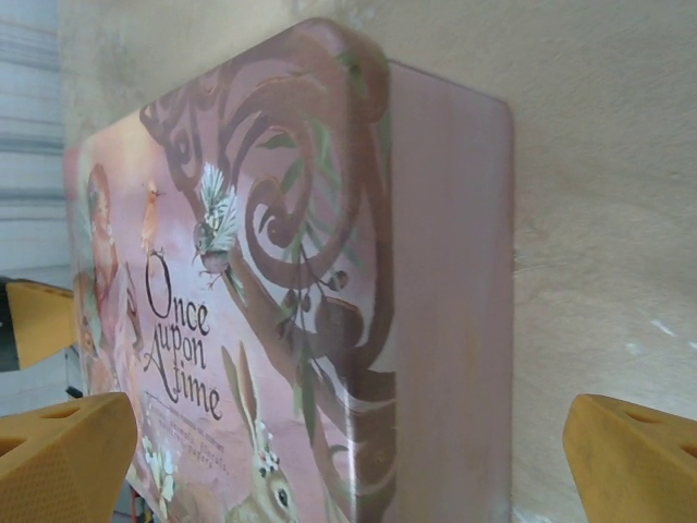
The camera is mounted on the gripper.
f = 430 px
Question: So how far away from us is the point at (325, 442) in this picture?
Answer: The point at (325, 442) sits about 10.2 cm away.

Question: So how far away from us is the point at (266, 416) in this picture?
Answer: The point at (266, 416) sits about 12.0 cm away.

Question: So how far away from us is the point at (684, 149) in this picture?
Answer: The point at (684, 149) sits about 11.6 cm away.

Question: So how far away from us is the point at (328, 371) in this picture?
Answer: The point at (328, 371) sits about 9.8 cm away.

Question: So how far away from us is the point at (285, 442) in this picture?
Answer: The point at (285, 442) sits about 11.4 cm away.

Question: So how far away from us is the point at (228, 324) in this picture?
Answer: The point at (228, 324) sits about 13.1 cm away.

